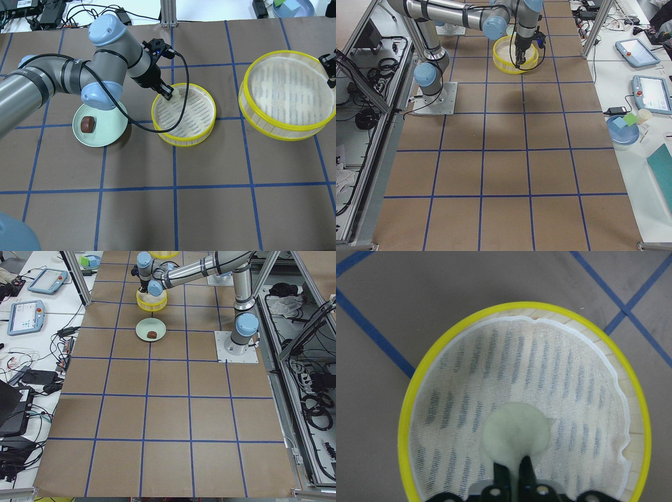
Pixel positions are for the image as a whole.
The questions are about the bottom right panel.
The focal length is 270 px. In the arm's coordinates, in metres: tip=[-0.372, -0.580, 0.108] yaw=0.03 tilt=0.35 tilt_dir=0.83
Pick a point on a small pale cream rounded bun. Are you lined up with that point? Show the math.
Small pale cream rounded bun: at (516, 433)
Spot straight below the gripper: (482, 452)
Offset right in the picture ~ 0.001 m
Offset up in the picture ~ 0.022 m
Picture right, in the arm's axes = (cos(yaw), sin(yaw)) = (cos(0.03), sin(0.03)) = (1.000, 0.030)
Picture up, in the arm's axes = (-sin(yaw), cos(yaw)) = (-0.030, 1.000)
Move = offset right * picture right + offset up * picture up = 0.001 * (1.000, 0.030) + 0.022 * (-0.030, 1.000) = (0.000, 0.022) m
New position = tip + move = (-0.372, -0.580) + (0.000, 0.022) = (-0.372, -0.558) m
Distance to move = sqrt(0.000**2 + 0.022**2) = 0.022 m
Lined up (within 0.02 m)? 0.022 >= 0.02, so no
